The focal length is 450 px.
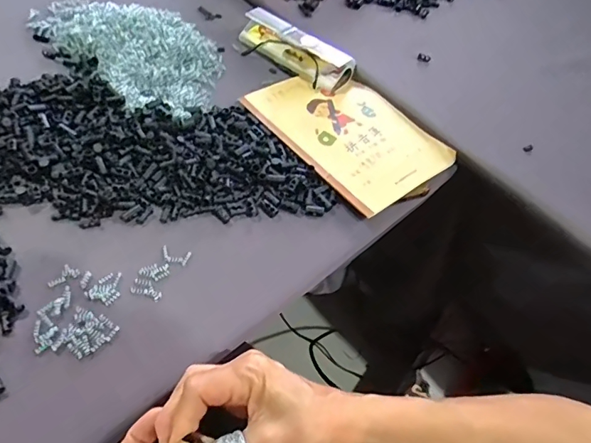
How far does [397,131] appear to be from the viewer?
50.5 centimetres

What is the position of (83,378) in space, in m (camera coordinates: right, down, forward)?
(-0.154, 0.114, 0.324)

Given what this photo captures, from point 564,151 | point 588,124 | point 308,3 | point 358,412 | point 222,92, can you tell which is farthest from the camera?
point 564,151

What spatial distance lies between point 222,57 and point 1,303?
0.376 meters

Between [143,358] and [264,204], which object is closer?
[143,358]

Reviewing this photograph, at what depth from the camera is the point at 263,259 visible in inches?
15.96

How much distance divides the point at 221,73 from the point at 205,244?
249 mm

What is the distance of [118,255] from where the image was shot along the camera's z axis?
0.386 m

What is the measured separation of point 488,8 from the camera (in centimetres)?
78.0

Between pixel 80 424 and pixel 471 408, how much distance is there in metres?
0.270

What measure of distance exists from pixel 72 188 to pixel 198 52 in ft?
0.779

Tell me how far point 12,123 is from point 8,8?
0.267 metres

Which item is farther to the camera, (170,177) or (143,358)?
(170,177)

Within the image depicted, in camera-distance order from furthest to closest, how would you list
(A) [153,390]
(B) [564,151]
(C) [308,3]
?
(B) [564,151]
(C) [308,3]
(A) [153,390]

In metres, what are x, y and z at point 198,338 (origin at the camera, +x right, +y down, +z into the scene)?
(-0.077, 0.093, 0.354)

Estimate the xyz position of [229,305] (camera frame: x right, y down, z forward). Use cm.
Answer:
(-5.6, 7.1, 37.5)

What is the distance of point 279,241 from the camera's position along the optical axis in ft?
1.373

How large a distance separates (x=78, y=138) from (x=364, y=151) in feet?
0.950

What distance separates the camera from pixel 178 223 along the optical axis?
412mm

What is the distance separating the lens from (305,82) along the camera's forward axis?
1.754ft

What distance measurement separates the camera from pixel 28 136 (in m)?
0.425

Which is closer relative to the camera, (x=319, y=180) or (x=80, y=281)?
(x=80, y=281)

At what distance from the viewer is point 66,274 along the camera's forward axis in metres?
0.370
